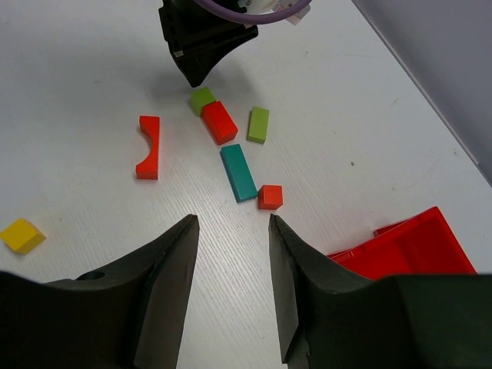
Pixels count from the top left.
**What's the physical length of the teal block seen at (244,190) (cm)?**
7.6 centimeters

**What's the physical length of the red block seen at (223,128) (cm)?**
5.5 centimeters

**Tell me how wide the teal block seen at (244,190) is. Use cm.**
2.8 centimeters

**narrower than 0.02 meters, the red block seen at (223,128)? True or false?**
False

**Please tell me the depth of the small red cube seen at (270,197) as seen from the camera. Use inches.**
14.8 inches

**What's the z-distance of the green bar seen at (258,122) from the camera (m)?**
0.422 meters

